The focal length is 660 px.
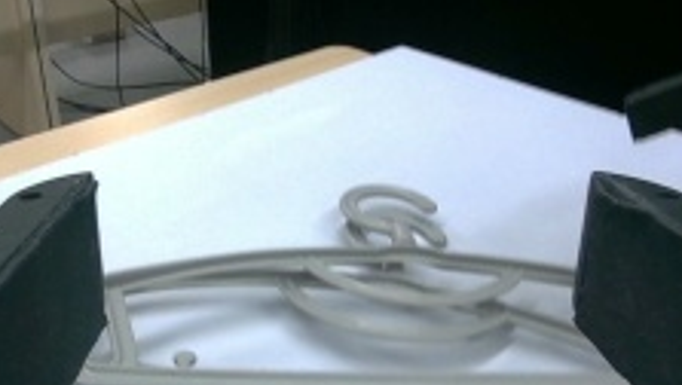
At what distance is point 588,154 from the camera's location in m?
0.53

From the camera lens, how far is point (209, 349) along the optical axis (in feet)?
1.09

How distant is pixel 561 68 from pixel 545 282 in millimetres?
828

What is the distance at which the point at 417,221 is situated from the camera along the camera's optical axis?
43.3 cm

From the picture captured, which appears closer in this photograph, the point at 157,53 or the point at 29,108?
the point at 29,108

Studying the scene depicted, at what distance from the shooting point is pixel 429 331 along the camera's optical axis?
335 mm

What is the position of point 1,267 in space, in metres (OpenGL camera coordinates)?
(-0.037, -0.008, -0.070)

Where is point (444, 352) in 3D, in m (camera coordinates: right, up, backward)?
(0.051, -0.080, -0.341)

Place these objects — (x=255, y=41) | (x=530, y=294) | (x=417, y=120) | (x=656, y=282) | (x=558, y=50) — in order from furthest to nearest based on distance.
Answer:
(x=255, y=41) > (x=558, y=50) > (x=417, y=120) > (x=530, y=294) > (x=656, y=282)

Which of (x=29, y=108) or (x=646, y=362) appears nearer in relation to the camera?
(x=646, y=362)

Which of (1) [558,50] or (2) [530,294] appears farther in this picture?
(1) [558,50]

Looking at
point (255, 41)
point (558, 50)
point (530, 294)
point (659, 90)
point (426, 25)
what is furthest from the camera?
point (255, 41)

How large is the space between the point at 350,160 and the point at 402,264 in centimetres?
14.7

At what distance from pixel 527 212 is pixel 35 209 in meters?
0.41

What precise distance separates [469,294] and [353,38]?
1.18m

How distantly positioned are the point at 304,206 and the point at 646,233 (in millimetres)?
364

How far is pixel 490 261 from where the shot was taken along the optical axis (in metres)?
0.37

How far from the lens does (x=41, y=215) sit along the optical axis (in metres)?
0.08

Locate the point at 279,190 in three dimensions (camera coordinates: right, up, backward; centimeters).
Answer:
(-4.4, 0.1, -46.5)

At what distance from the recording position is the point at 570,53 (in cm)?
109.8

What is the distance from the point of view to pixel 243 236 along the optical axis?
16.32 inches

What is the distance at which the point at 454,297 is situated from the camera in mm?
346

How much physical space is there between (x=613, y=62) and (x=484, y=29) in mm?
238
